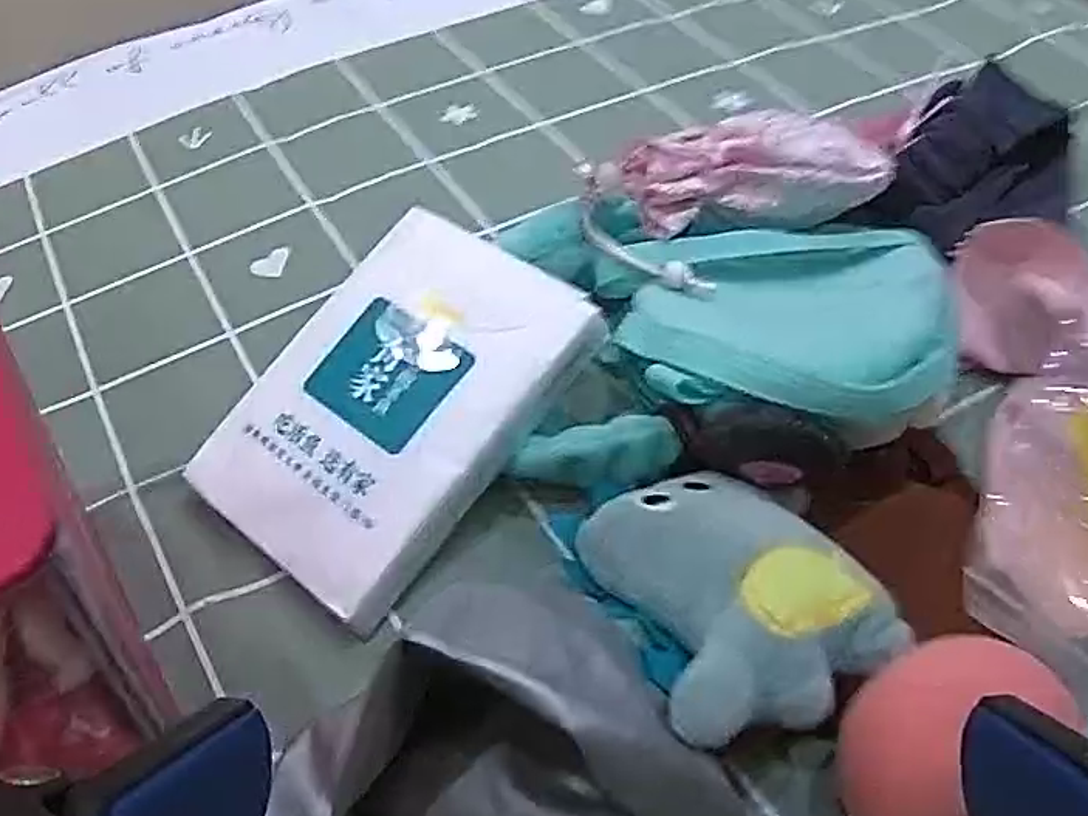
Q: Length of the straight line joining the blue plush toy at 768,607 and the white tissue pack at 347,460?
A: 111 mm
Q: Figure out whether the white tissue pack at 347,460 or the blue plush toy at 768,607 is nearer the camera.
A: the blue plush toy
